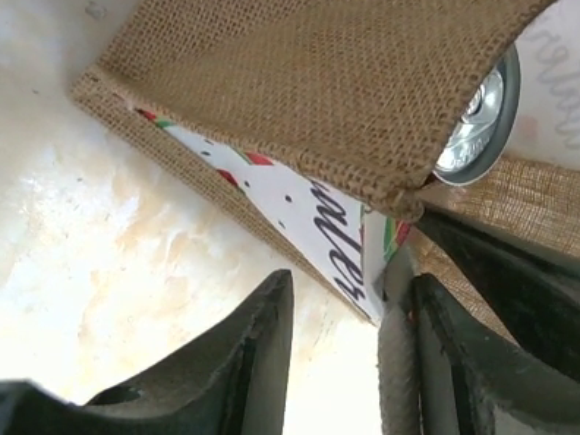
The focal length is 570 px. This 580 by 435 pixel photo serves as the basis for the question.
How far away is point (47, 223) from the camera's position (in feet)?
0.72

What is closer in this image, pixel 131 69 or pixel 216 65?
pixel 216 65

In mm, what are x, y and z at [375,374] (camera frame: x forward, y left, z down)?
(367, -56, 101)

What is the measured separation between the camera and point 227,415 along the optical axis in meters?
0.07

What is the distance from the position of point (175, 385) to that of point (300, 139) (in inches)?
2.73

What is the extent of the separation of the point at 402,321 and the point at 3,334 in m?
0.16

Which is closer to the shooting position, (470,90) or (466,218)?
(470,90)

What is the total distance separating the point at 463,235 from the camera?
0.15 metres

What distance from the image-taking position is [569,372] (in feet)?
0.35

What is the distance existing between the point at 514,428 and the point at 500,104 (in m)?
0.14

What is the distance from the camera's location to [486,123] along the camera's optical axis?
177 millimetres

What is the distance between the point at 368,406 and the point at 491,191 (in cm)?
16.0

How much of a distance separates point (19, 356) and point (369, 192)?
0.17 m

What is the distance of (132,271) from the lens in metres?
0.25

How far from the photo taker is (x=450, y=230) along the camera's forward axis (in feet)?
0.50

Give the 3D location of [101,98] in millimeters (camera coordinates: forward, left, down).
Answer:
(215, 68, -43)

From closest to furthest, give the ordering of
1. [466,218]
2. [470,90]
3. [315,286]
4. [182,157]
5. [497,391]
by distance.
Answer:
1. [497,391]
2. [470,90]
3. [466,218]
4. [182,157]
5. [315,286]

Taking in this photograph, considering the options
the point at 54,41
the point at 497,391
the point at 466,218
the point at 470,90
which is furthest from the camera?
the point at 54,41

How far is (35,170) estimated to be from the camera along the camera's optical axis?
0.700 ft

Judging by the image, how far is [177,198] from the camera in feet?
0.82

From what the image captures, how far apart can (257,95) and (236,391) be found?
95 millimetres

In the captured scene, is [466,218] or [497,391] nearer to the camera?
[497,391]

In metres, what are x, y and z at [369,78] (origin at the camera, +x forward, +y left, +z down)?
(0.134, -0.019, -0.033)
